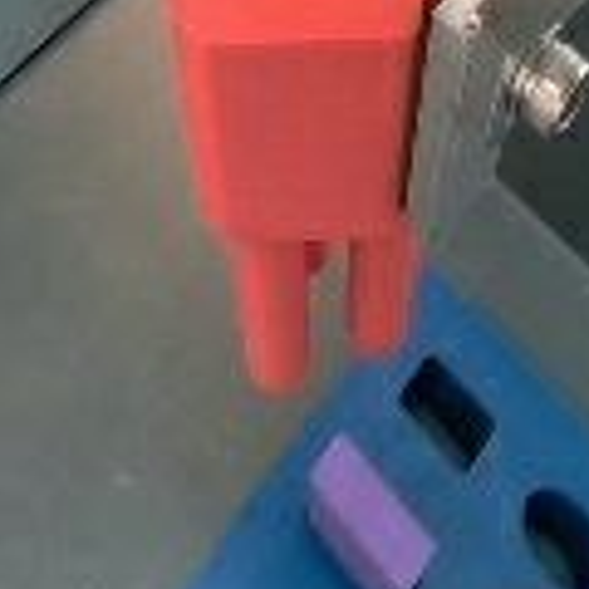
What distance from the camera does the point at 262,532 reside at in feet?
1.20

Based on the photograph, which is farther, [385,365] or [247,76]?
[385,365]

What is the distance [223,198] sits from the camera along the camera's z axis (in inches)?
5.05

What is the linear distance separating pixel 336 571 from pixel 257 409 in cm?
10.0

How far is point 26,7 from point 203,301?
0.20m

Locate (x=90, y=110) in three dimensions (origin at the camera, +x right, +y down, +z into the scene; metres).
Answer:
(-0.136, -0.093, 0.506)

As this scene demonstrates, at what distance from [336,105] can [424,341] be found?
0.966 feet

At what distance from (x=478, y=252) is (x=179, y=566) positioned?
0.23 m

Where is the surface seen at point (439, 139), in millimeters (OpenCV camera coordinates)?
(22, -18, 115)

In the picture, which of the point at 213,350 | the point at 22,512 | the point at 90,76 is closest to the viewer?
the point at 22,512

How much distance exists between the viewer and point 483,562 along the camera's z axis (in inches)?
14.32

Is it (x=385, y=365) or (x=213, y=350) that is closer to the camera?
(x=385, y=365)

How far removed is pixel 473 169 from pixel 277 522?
10.47 inches

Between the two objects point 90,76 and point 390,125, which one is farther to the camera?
point 90,76

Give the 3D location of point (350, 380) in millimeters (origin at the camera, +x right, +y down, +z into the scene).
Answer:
(29, 32, 393)

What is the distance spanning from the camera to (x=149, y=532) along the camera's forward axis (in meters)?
0.42

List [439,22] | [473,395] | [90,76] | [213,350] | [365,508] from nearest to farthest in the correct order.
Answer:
[439,22], [365,508], [473,395], [213,350], [90,76]

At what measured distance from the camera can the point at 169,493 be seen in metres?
0.42

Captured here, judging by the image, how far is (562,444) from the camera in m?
0.38

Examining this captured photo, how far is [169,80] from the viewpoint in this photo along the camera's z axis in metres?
0.52

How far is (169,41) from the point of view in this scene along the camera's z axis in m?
0.53

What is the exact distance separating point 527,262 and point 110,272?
0.840ft

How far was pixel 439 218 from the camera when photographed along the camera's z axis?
0.419ft
